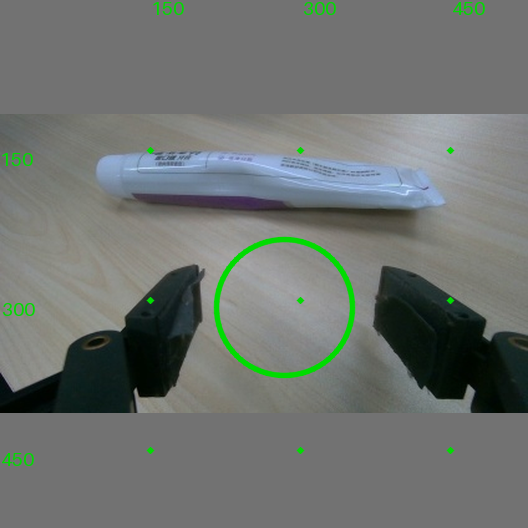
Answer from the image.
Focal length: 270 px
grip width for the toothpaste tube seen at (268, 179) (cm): 2.9
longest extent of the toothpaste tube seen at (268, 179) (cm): 20.1
